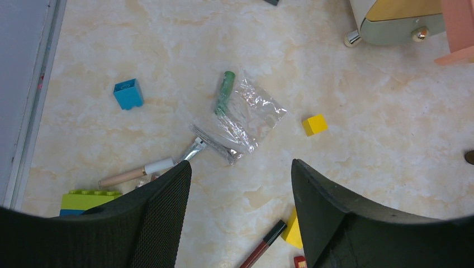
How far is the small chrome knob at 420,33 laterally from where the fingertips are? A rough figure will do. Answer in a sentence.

The horizontal offset in the image from the tool tip to the small chrome knob at 420,33 is 269 mm right.

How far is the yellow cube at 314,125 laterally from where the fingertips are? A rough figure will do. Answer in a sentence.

The horizontal offset in the image from the tool tip to the yellow cube at 314,125 is 110 mm right.

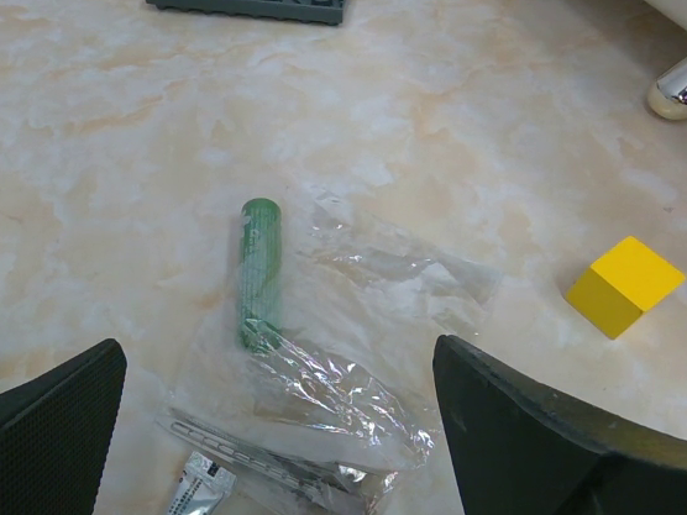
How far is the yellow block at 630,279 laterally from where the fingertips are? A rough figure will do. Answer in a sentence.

The horizontal offset in the image from the tool tip to the yellow block at 630,279 is 132 mm right.

